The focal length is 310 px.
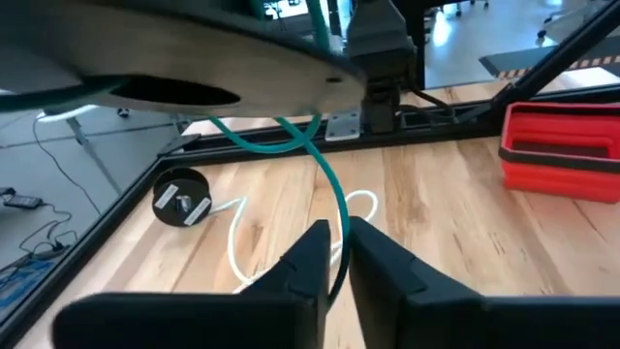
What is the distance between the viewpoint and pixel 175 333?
0.114ft

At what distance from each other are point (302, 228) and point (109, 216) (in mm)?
273

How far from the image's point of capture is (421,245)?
300mm

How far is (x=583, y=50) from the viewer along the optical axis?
0.371 metres

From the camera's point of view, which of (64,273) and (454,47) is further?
(454,47)

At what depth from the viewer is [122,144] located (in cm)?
262.1

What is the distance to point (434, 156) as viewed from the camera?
410mm

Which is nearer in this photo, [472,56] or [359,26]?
[359,26]

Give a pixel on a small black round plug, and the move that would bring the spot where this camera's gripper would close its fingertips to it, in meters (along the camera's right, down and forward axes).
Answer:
(182, 197), offset (-0.165, 0.005, 0.264)

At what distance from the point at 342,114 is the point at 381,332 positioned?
0.450m

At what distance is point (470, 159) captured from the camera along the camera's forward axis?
39.1 centimetres

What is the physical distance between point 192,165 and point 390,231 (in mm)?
349

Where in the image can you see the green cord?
(340, 200)

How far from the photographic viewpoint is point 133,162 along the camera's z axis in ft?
7.572

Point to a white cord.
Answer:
(232, 233)

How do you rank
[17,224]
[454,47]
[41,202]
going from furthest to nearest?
[454,47] → [41,202] → [17,224]

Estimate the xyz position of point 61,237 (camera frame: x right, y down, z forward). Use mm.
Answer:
(-1388, 329, 1717)

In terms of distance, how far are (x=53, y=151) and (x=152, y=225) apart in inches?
127.72

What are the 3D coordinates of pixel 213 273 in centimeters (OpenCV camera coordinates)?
(-10.2, 10.0, 32.5)

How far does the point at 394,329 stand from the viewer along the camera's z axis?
6.4cm
